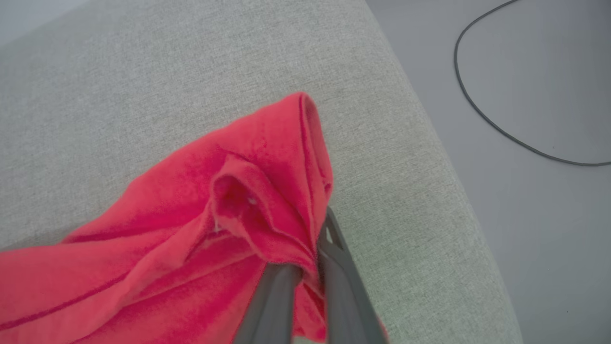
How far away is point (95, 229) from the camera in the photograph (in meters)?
0.168

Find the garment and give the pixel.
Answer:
[229, 192]

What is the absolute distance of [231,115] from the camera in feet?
0.596

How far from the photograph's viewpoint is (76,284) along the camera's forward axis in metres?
0.158

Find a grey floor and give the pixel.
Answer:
(551, 239)

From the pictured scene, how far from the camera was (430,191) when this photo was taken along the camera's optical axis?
0.563 feet

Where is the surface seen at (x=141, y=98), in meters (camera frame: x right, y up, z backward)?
(-0.132, 0.060, -0.189)

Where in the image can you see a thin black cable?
(477,110)

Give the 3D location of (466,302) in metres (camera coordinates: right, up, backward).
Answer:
(0.108, -0.088, -0.157)

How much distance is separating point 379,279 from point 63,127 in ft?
0.901

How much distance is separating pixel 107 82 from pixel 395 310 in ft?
0.936

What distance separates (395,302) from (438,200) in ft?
0.253

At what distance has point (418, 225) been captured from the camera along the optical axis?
168mm

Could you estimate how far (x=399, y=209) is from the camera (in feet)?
0.559

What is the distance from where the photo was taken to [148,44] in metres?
0.200

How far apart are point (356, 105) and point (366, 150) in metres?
0.036

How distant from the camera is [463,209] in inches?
6.61
